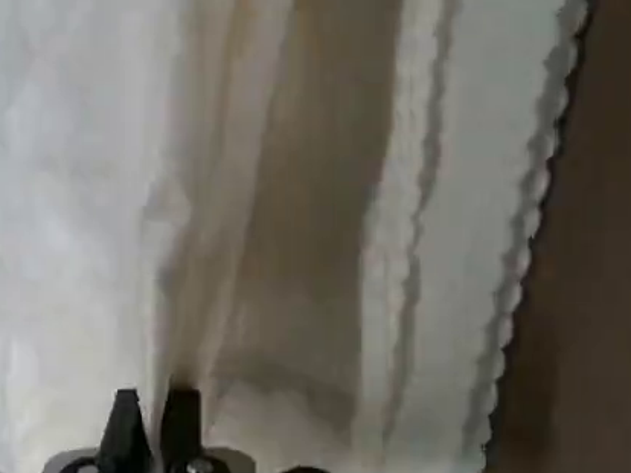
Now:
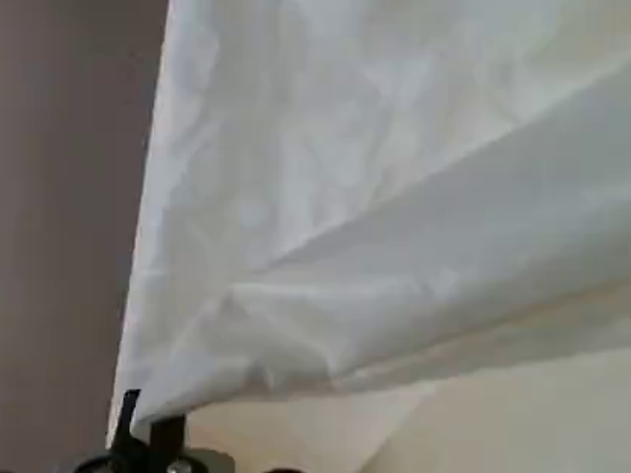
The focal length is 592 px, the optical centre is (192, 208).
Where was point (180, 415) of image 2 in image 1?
on the gripper
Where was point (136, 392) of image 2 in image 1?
on the gripper
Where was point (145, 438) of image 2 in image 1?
on the gripper
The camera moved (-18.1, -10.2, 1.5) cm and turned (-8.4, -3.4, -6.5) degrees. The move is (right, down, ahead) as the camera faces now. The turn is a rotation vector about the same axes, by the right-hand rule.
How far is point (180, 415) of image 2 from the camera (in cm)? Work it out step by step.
In image 1: it moves with the camera, so can't triangulate
Estimated depth ≈ 13.8 cm
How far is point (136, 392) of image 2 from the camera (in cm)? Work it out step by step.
In image 1: it moves with the camera, so can't triangulate
Estimated depth ≈ 14.9 cm
